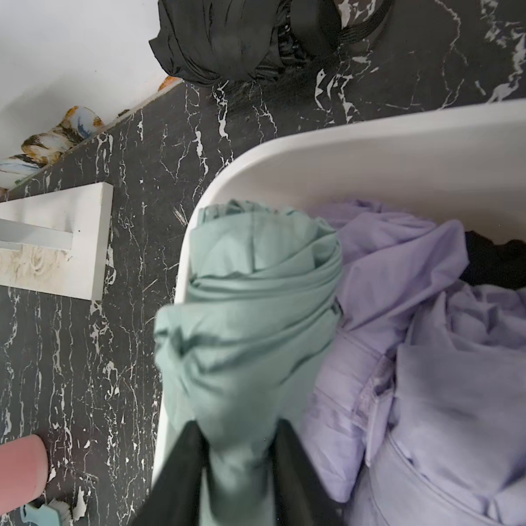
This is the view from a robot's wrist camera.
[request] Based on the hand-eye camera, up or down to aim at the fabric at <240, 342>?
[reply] up
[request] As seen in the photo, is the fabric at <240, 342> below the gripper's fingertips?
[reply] no
